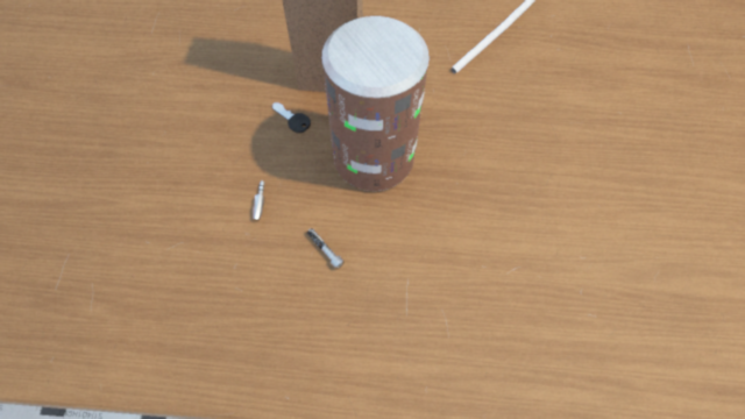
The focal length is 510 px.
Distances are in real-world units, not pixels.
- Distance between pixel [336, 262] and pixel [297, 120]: 13.7 centimeters
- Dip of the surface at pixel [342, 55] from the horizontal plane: 0 degrees
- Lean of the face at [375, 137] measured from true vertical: 0 degrees
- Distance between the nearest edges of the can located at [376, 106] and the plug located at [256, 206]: 5.7 centimeters
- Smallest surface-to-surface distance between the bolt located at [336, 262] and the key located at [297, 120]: 9.2 centimeters
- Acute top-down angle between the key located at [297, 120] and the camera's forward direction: 51 degrees
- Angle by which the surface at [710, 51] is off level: 0 degrees
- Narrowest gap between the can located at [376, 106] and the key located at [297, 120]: 3.0 centimeters
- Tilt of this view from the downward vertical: 27 degrees
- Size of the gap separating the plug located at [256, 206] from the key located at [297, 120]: 5.5 centimeters
